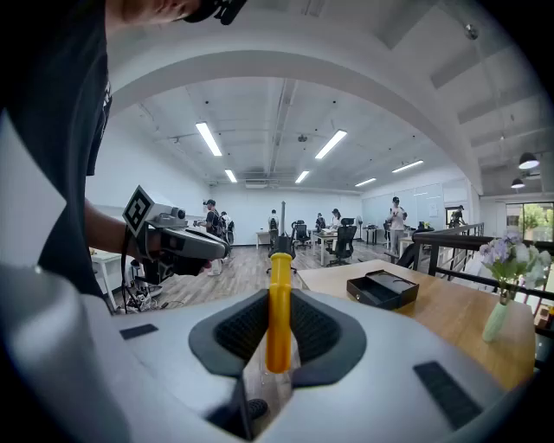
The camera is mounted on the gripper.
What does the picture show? A gripper holds a yellow-handled screwdriver in a bright, white-walled room with people, desks and a wooden table holding a black tray and a vase of flowers.
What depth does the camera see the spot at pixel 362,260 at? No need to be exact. 11ft from the camera.
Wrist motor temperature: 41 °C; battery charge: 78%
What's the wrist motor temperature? 41 °C
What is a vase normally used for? It is used to hold and display flowers.
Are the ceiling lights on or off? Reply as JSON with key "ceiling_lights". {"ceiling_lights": "on"}
